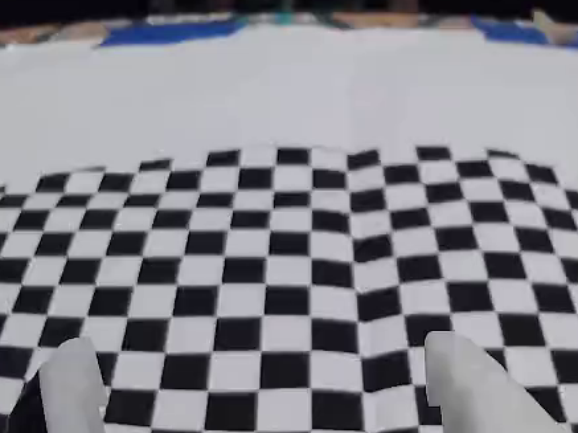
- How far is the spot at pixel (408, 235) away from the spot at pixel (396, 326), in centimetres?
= 6.4
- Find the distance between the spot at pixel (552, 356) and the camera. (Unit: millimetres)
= 281
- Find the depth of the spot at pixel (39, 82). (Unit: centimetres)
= 51.6
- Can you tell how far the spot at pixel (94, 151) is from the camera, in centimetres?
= 42.8
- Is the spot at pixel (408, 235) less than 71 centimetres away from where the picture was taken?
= yes
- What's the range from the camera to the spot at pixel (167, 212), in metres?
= 0.372
